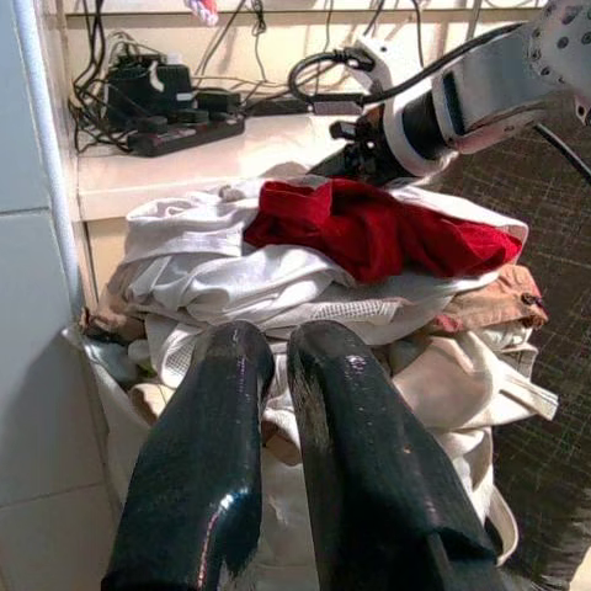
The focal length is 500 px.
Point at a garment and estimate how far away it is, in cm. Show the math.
Position in the image: (378, 234)
Edges: (260, 198), (485, 273)
Size in the image = sqrt((485 - 260)^2 + (273 - 198)^2) = 237 px
Actual size: about 17.3 cm
Depth = focal length * actual size / size in the image = 500 * 17.3 / 237 = 36.5 cm
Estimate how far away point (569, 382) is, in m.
0.537
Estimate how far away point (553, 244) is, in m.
0.548
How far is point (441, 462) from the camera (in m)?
0.061
